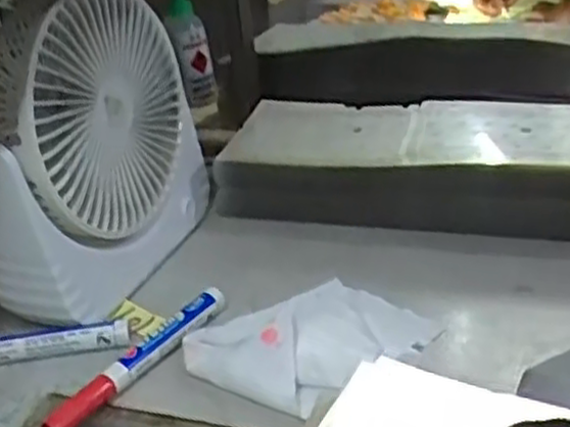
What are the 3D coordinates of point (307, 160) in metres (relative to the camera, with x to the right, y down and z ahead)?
(0.017, -0.040, 0.584)

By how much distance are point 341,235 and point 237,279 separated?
0.090 meters

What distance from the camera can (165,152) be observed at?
1.849 feet

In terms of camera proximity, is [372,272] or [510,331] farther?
[372,272]

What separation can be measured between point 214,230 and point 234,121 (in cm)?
20.1

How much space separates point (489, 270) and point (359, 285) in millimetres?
88

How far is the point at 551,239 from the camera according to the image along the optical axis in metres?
0.553

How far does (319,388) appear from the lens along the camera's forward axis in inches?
16.95

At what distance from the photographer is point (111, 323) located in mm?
489

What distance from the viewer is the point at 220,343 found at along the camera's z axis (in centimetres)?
46.2

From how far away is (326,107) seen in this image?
654 mm

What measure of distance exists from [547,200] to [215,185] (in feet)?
0.822

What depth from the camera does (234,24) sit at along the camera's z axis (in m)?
0.656

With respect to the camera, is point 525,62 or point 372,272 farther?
point 525,62

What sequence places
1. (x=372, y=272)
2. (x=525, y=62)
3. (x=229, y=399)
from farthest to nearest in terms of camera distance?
(x=525, y=62), (x=372, y=272), (x=229, y=399)

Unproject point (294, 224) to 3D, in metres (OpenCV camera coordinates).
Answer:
(0.008, 0.008, 0.615)

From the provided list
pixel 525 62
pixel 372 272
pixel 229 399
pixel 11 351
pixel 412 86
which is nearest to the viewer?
pixel 229 399

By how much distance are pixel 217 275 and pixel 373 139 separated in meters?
0.156

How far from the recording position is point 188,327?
0.481m

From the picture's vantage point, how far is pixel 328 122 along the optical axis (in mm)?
638

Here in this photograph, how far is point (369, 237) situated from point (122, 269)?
0.184 meters

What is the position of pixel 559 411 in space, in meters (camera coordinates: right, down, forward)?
(0.126, 0.091, 0.362)
